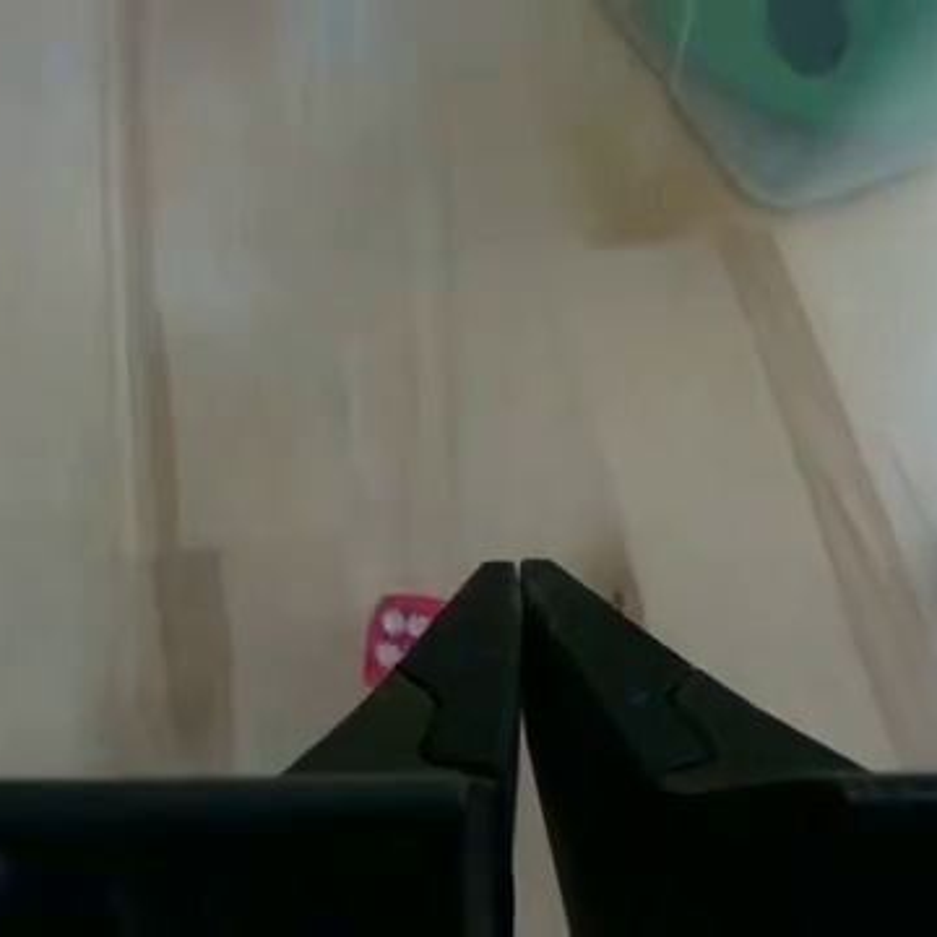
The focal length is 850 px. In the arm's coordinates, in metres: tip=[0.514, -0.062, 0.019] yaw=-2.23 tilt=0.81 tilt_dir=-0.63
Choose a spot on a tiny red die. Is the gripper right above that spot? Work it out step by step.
Tiny red die: pixel (402, 612)
Where the gripper would land: (527, 649)
Gap right in the image ≈ -0.019 m
Gap up in the image ≈ 0.005 m
Image right, in the arm's axes = (cos(yaw), sin(yaw)) = (cos(-2.23), sin(-2.23)) = (-0.612, -0.790)
Image up, in the arm's axes = (-sin(yaw), cos(yaw)) = (0.790, -0.612)
Move = gap right × image right + gap up × image up = -0.019 × (-0.612, -0.790) + 0.005 × (0.790, -0.612) = (0.016, 0.012) m
Target = tip + move = (0.514, -0.062) + (0.016, 0.012) = (0.530, -0.050) m
Distance to move = √(0.016² + 0.012²) = 0.02000 m
Lined up (within 0.02 m)? 0.02000 ≥ 0.02, so no
